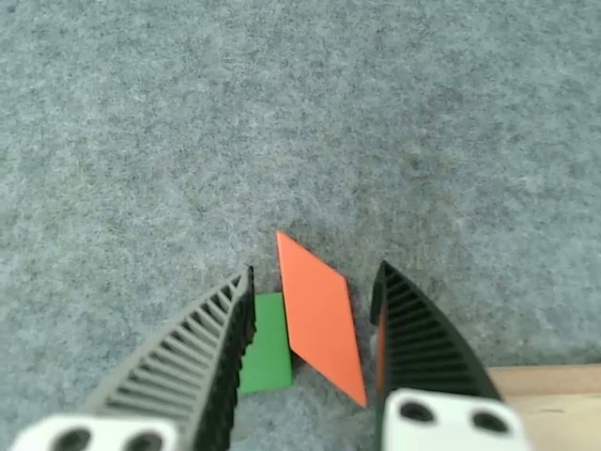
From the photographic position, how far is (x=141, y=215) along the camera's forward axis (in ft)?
0.606

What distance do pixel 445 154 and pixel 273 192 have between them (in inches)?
3.18

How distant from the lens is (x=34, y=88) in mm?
201

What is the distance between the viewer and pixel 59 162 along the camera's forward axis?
0.191m

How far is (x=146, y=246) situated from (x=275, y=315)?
0.210ft

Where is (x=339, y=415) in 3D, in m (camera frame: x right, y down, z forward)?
(0.015, 0.073, 0.163)

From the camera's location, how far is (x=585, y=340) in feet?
0.568

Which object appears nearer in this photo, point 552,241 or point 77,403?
point 77,403

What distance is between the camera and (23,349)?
0.167 metres

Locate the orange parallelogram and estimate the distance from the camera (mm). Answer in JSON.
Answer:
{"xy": [319, 320], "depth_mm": 162}

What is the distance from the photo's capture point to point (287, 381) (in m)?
0.157

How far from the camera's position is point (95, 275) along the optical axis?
0.581 feet

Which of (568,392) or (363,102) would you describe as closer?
(568,392)

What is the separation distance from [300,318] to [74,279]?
9.6cm

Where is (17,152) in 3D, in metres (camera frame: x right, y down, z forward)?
(-0.128, -0.033, 0.193)

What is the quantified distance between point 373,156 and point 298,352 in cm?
9.4

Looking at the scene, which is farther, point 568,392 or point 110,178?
point 110,178

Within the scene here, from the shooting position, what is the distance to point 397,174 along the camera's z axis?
7.58 inches
